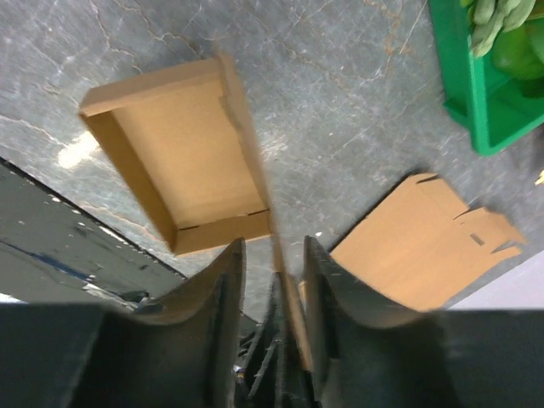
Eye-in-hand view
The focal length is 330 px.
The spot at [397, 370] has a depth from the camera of 2.1 in.
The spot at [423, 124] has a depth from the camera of 14.1 in.
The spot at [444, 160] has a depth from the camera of 16.0 in.
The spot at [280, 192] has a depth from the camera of 13.7 in.
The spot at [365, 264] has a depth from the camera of 19.2 in.
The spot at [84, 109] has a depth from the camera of 6.7 in.
